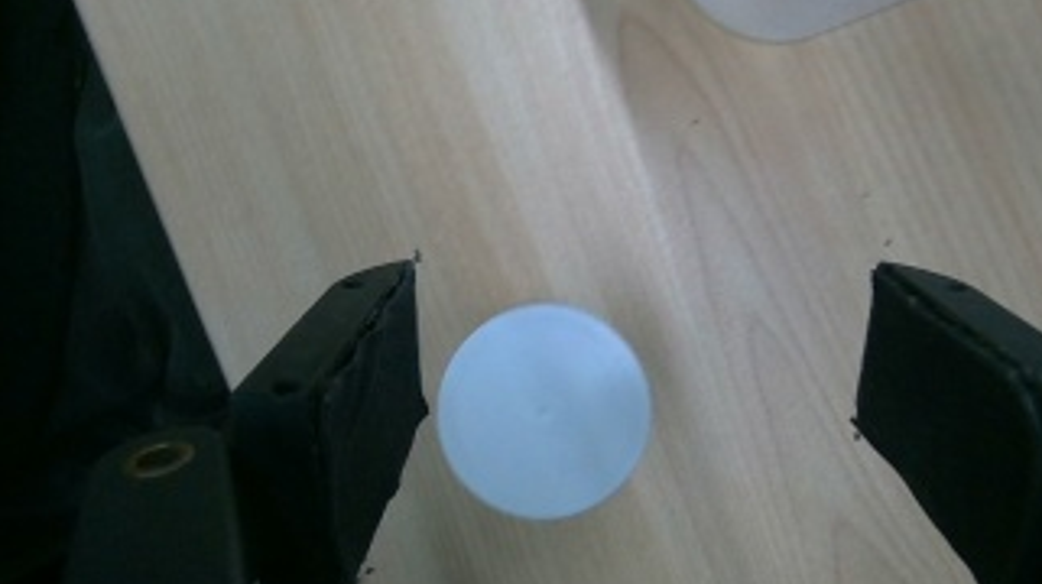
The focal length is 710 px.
Give your best guess for how wide the white cap is. Answer in cm. Answer in JSON.
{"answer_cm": 4.0}
